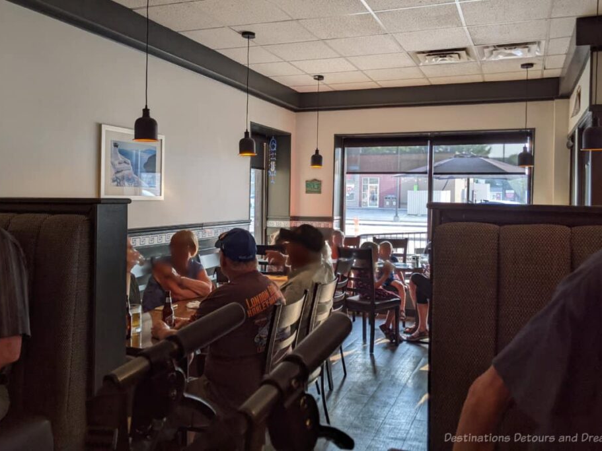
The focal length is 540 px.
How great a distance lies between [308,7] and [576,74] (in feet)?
11.1

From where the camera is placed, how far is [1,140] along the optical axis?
12.7 feet

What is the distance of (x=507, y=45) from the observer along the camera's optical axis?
5.89 m

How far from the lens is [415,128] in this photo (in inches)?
326

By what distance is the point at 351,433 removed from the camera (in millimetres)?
3506

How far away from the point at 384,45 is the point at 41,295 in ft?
16.2

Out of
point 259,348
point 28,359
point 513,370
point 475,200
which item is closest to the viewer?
point 513,370

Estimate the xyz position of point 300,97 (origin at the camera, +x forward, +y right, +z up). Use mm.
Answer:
(8766, -11, 2095)

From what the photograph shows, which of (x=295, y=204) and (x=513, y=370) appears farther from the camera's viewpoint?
(x=295, y=204)

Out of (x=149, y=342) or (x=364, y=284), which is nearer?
(x=149, y=342)

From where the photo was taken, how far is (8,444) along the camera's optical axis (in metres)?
1.80

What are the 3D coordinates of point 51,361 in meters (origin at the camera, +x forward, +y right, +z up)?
(1.97, -0.92, -0.50)

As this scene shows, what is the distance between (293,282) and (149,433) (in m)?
2.50

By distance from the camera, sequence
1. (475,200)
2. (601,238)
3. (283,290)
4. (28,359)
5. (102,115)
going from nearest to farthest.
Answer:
(601,238) < (28,359) < (283,290) < (102,115) < (475,200)

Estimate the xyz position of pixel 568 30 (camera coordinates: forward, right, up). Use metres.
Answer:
(5.28, 2.63, 1.92)

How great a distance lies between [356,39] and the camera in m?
5.72

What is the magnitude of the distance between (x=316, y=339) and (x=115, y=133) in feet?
15.1

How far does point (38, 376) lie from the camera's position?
199 centimetres

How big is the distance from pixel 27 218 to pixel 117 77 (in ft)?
10.5

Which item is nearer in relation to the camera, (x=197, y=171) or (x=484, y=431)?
(x=484, y=431)

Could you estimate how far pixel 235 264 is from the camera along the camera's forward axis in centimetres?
274

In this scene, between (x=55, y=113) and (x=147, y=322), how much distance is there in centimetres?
230

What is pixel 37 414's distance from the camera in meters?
1.98
